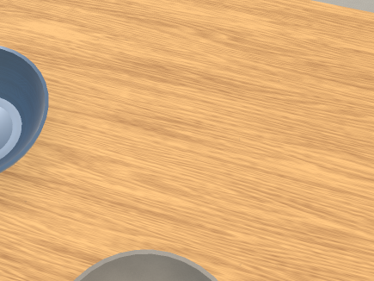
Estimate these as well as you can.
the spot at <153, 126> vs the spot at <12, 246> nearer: The spot at <12, 246>.
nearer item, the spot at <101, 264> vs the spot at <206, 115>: The spot at <101, 264>.
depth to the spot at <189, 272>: 0.296m.
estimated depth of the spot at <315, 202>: 0.363m.
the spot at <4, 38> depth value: 0.422m.
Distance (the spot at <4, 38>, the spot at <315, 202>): 0.321m.
